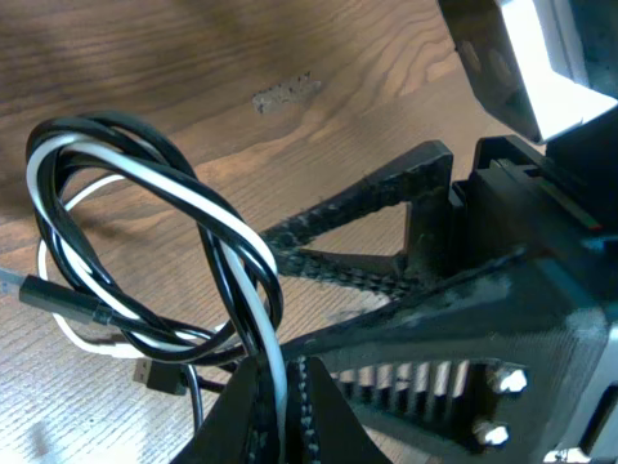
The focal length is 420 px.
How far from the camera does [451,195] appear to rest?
16.0 centimetres

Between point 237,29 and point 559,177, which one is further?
point 237,29

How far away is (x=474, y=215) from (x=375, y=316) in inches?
2.44

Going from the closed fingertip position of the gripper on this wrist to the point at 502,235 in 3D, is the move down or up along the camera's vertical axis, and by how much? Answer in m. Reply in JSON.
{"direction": "up", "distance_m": 0.033}

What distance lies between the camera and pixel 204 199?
0.343ft

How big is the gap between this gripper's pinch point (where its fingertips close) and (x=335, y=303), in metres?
0.269

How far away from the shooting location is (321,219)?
15.4 cm

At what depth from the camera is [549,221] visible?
11.6 cm

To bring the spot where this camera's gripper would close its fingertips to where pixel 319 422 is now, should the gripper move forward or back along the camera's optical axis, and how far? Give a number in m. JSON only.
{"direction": "back", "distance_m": 0.030}

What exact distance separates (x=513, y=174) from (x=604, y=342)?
0.066 m

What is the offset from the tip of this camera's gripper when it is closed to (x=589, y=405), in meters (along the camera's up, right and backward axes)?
(-0.005, 0.070, -0.003)

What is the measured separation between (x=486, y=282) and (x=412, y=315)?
0.75 inches

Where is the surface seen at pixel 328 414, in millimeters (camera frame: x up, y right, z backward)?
(-29, 3, -67)

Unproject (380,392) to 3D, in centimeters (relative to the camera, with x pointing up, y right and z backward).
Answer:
(-4.3, 1.9, -11.3)

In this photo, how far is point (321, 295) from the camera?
1.147ft

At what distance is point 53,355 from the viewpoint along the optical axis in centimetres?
21.0

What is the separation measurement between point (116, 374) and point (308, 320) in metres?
0.153

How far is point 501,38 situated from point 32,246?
22.2cm

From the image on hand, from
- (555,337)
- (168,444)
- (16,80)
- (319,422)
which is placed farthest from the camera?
(168,444)

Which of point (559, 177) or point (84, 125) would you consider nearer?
point (84, 125)

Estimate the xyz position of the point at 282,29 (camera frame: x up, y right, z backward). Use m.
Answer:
(0.167, -0.022, -0.342)

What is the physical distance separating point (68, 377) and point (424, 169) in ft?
0.674

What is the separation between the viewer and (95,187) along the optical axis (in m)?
0.226

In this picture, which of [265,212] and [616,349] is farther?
[265,212]

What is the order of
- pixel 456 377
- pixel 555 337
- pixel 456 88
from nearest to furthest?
pixel 555 337, pixel 456 377, pixel 456 88

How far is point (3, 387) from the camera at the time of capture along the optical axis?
0.633 ft

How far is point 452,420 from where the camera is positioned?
117 mm
